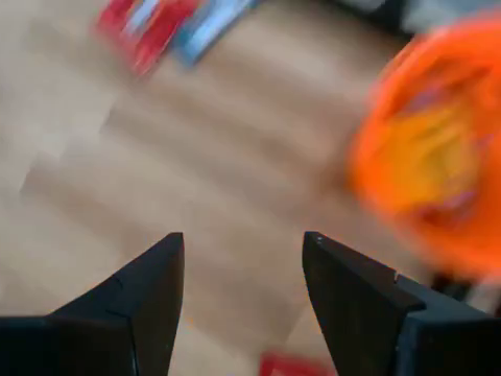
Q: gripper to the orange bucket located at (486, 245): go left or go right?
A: right
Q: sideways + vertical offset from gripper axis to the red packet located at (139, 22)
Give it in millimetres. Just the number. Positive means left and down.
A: (+81, -89)
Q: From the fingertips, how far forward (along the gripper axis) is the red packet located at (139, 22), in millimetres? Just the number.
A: 244
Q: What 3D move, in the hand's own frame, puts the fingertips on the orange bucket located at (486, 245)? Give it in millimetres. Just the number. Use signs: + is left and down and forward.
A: (-150, +47, +80)
